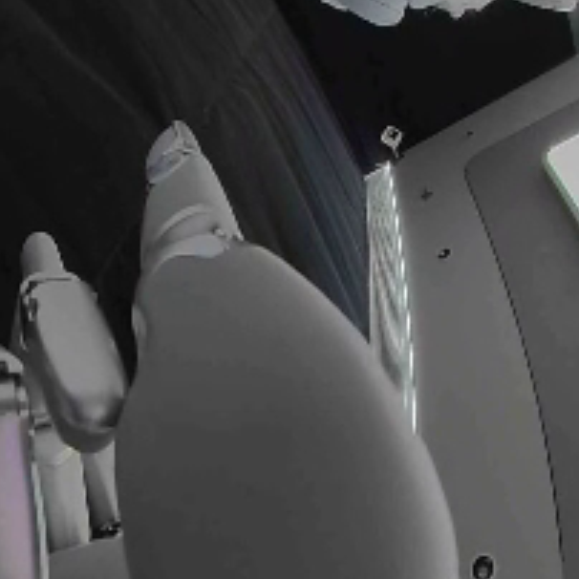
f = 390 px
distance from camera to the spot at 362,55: 10.2 ft
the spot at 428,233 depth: 8.7 ft
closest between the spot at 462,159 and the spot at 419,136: the spot at 462,159
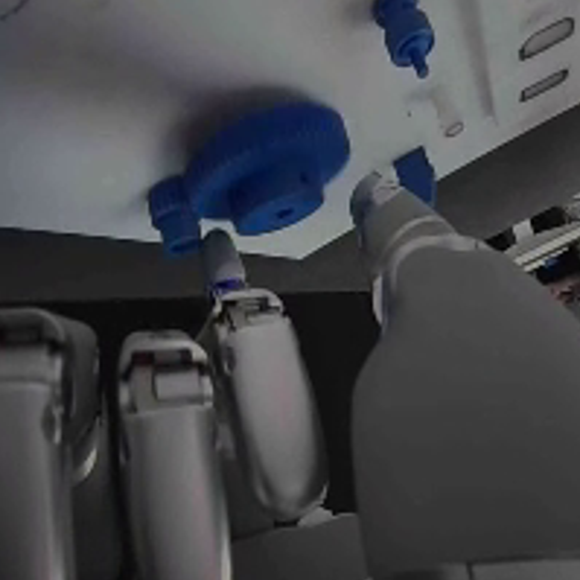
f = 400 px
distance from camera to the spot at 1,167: 0.3 ft
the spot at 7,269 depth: 0.5 ft
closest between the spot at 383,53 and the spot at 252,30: the spot at 252,30
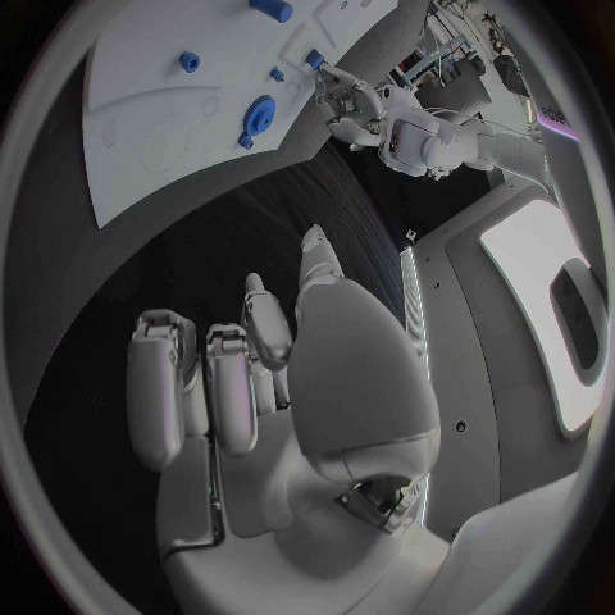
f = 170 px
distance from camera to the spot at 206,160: 0.6 ft
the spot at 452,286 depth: 5.4 ft
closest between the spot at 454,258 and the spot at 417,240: the spot at 454,258
